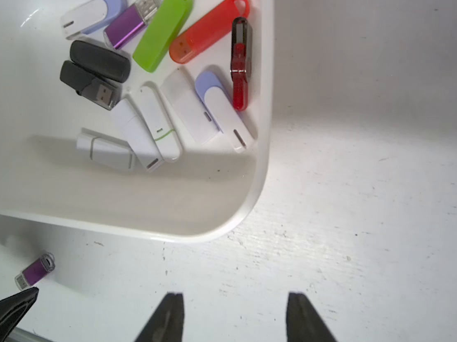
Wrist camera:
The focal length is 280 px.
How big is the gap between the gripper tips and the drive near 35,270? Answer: approximately 268 millimetres
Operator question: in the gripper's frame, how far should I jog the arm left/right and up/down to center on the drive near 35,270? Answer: left by 191 millimetres, then down by 133 millimetres
